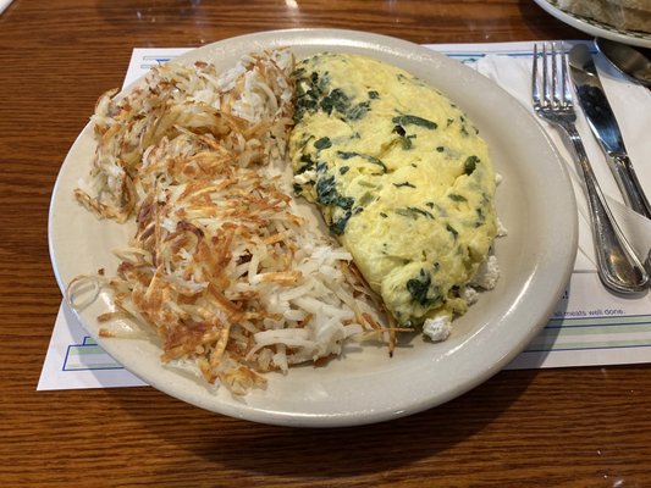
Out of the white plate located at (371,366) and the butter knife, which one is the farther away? The butter knife
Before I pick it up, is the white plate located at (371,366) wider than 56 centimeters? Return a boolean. False
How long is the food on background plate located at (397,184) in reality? Roughly 17.2 centimeters
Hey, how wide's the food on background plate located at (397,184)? Roughly 10.3 centimeters
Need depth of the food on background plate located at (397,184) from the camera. Roughly 44.2 centimeters
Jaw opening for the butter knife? Roughly 1.8 centimeters
